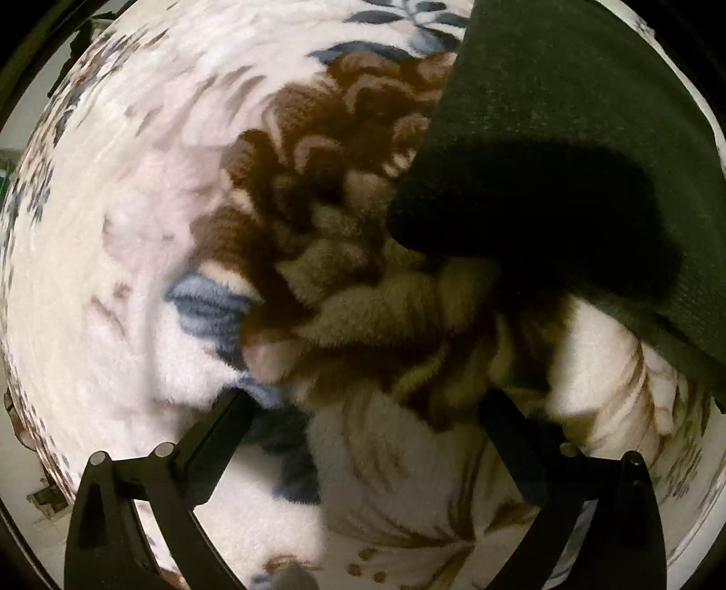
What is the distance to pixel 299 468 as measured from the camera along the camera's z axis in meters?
0.079

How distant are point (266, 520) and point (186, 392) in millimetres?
56

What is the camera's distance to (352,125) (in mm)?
81

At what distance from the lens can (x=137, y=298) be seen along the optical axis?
81mm

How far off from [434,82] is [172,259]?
0.394 ft

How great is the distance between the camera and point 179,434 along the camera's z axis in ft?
0.257

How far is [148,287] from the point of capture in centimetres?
8.1

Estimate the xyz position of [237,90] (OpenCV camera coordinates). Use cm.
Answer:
(-5.3, -9.0, 7.9)

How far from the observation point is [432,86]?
0.080m

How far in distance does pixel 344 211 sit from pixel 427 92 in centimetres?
6.1

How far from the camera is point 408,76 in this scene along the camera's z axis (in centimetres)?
8.0

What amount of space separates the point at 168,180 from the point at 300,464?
115 mm

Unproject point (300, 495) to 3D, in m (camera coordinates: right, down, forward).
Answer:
(-0.022, 0.063, 0.077)

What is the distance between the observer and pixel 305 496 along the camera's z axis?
7.7 centimetres

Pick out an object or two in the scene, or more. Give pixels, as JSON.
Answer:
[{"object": "floral fleece blanket", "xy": [114, 272]}, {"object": "dark green cloth", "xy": [567, 114]}]
